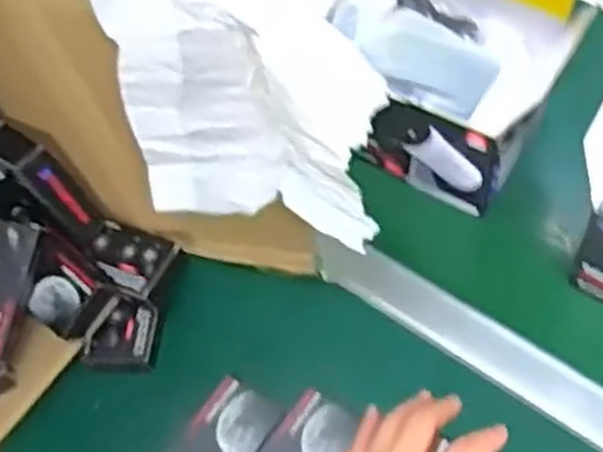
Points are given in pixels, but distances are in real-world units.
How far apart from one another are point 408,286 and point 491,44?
24.0cm

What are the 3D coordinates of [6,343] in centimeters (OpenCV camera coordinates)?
(-22.1, 8.8, 74.0)

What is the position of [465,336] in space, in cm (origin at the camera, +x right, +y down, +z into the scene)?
(15.5, 10.2, 80.7)

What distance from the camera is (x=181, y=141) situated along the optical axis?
0.61 m

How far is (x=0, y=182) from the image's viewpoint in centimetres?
75.2

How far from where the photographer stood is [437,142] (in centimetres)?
75.2

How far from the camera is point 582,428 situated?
0.80m

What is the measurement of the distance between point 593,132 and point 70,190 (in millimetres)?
414

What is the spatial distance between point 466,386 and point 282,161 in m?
0.47

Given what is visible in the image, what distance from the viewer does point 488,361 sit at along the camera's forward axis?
0.81 meters

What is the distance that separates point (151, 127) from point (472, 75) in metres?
0.32

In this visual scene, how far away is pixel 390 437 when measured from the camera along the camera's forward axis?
536 millimetres

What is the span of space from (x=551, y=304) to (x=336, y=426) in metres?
0.39

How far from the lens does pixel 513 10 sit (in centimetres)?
81.4

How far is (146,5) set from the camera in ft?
1.64

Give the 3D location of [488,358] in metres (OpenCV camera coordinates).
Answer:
(0.178, 0.124, 0.811)

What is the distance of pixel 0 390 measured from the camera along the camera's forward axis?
0.75m

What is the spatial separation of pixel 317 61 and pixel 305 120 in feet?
0.12
